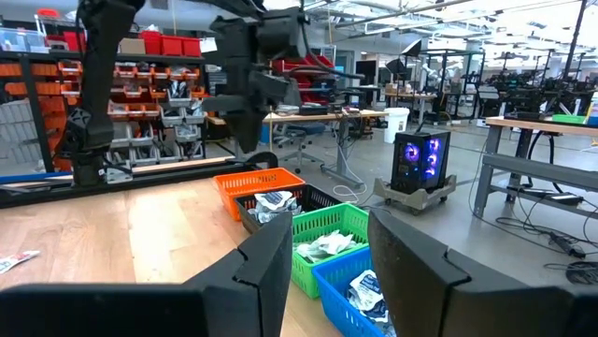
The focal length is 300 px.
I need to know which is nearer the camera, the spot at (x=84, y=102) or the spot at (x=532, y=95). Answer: the spot at (x=84, y=102)
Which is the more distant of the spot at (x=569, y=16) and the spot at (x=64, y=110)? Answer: the spot at (x=569, y=16)
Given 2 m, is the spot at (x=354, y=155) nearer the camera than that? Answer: nope
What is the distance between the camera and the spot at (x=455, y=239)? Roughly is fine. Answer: 2.0 m
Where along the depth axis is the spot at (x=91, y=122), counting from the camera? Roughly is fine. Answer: 0.6 m
